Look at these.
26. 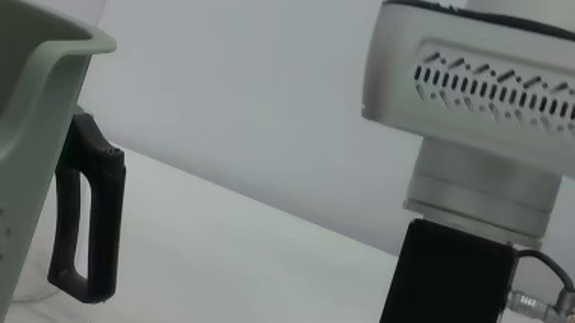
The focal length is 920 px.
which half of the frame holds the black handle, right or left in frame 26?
Left.
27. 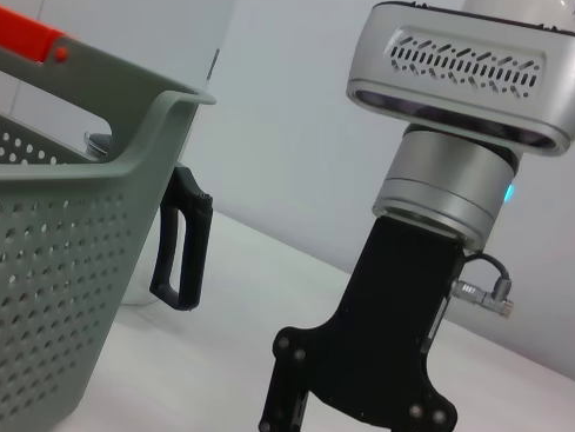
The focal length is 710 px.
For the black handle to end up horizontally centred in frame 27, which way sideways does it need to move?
Right.
